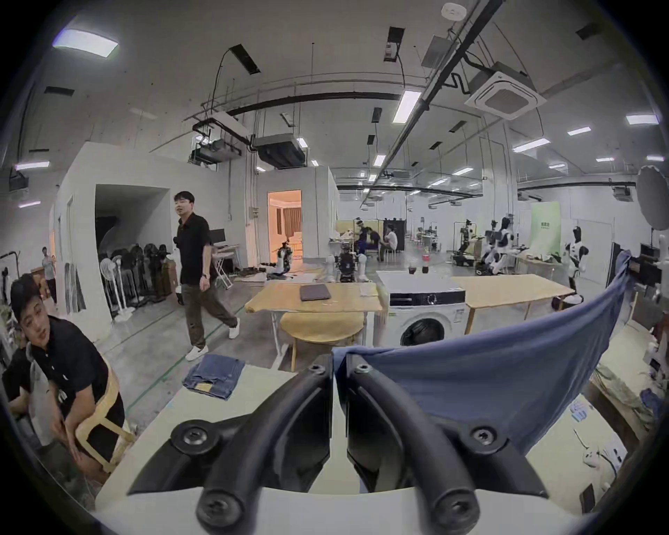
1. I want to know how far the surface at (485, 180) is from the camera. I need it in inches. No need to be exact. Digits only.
194
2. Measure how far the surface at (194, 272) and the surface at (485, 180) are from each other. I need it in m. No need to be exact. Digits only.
7.73
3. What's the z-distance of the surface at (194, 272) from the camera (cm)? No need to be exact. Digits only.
155
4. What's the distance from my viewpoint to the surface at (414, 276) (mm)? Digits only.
1557
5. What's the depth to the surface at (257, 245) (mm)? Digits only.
6087
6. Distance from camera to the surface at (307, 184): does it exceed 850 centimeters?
No
